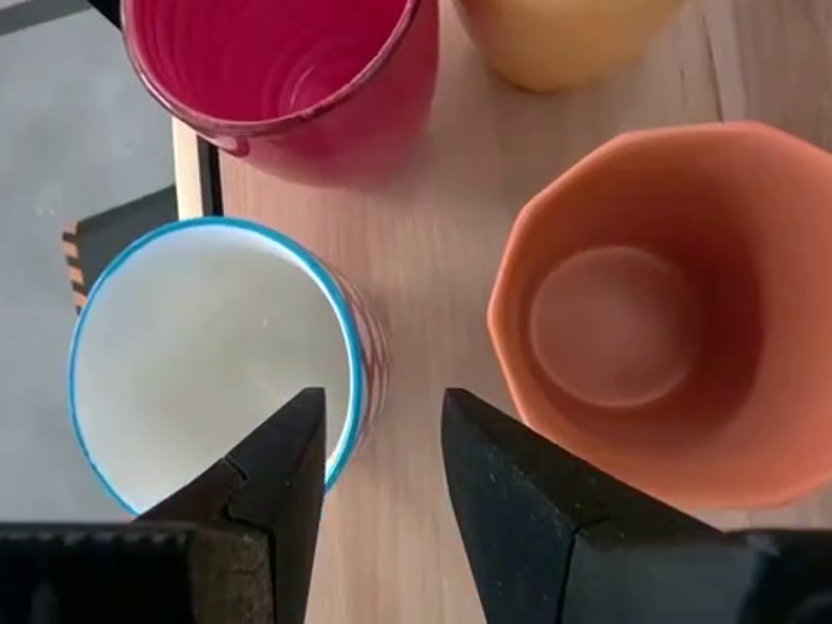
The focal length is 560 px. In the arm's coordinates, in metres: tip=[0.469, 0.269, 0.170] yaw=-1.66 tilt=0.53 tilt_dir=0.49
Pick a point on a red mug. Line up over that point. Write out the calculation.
Red mug: at (295, 78)
Going straight down, the gripper lands at: (461, 389)
Error right in the image ≈ -0.058 m
Error up in the image ≈ 0.124 m
Image right, in the arm's axes = (cos(yaw), sin(yaw)) = (cos(-1.66), sin(-1.66)) = (-0.089, -0.996)
Image up, in the arm's axes = (-sin(yaw), cos(yaw)) = (0.996, -0.089)
Move = error right × image right + error up × image up = -0.058 × (-0.089, -0.996) + 0.124 × (0.996, -0.089) = (0.129, 0.047) m
New position = tip + move = (0.469, 0.269) + (0.129, 0.047) = (0.598, 0.316) m
Length of the move = √(0.129² + 0.047²) = 0.137 m
Lined up before the move (within 0.02 m)? 0.137 ≥ 0.02, so no
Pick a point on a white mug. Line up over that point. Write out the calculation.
White mug: at (207, 276)
Going straight down, the gripper lands at: (461, 389)
Error right in the image ≈ -0.051 m
Error up in the image ≈ 0.033 m
Image right, in the arm's axes = (cos(yaw), sin(yaw)) = (cos(-1.66), sin(-1.66)) = (-0.089, -0.996)
Image up, in the arm's axes = (-sin(yaw), cos(yaw)) = (0.996, -0.089)
Move = error right × image right + error up × image up = -0.051 × (-0.089, -0.996) + 0.033 × (0.996, -0.089) = (0.037, 0.048) m
New position = tip + move = (0.469, 0.269) + (0.037, 0.048) = (0.506, 0.317) m
Length of the move = √(0.037² + 0.048²) = 0.061 m
Lined up before the move (within 0.02 m)? 0.061 ≥ 0.02, so no
